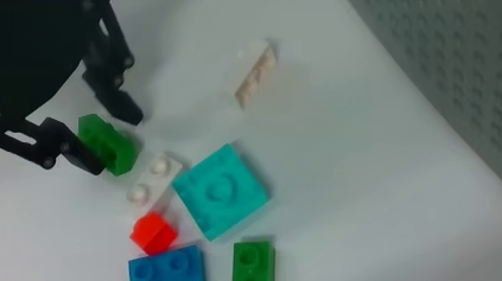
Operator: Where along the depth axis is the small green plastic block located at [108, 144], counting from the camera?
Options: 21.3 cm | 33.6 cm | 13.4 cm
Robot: 33.6 cm
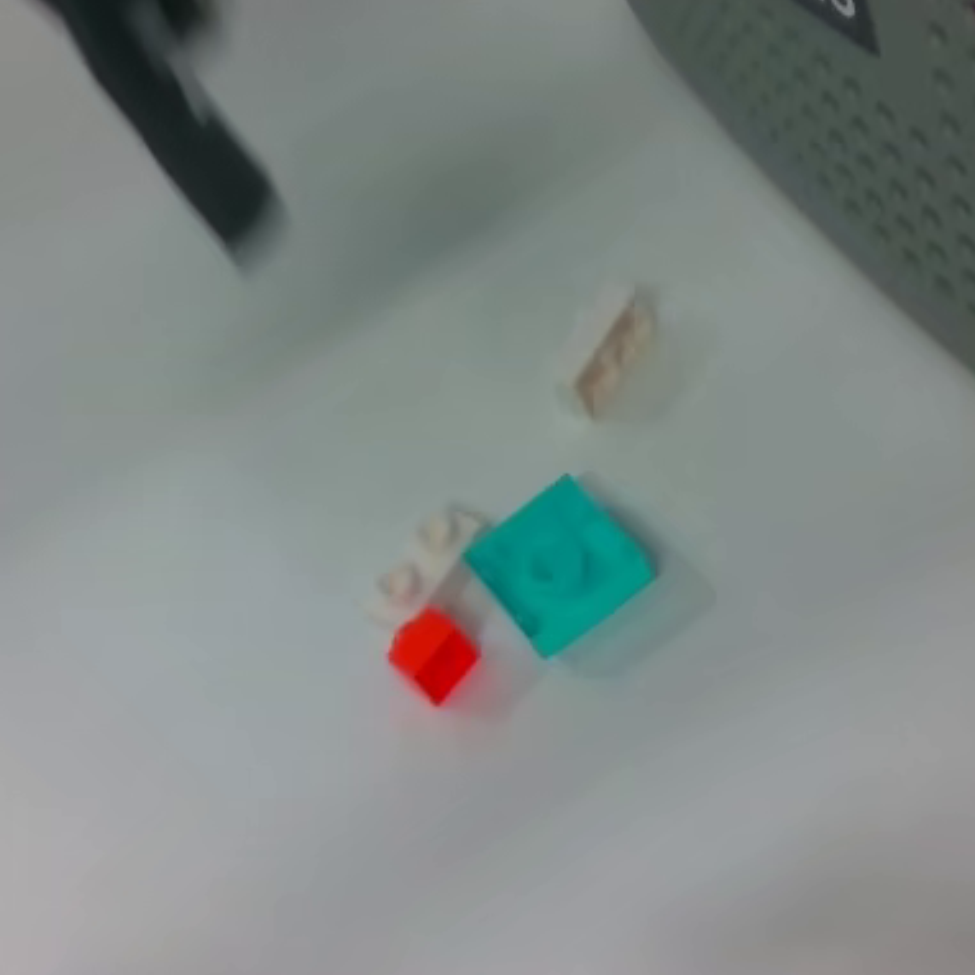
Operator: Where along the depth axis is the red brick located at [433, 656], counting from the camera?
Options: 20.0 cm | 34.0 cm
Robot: 34.0 cm
